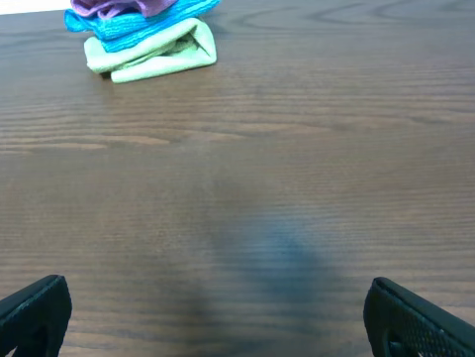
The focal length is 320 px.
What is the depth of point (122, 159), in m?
0.304
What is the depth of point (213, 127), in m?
0.325
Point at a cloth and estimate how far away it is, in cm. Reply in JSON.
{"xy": [177, 50], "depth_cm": 38.9}
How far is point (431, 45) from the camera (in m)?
0.404
